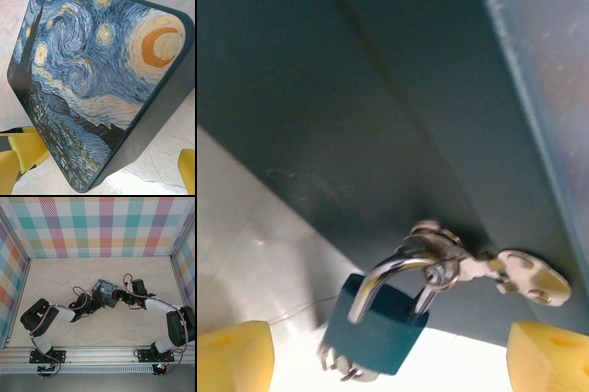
The horizontal offset in the image from the tool tip to the padlock near (375, 325) is 0.4 cm left.
To bring the jaws onto the padlock near (375, 325) vertically in the wrist view, the gripper should travel 0.2 cm up.
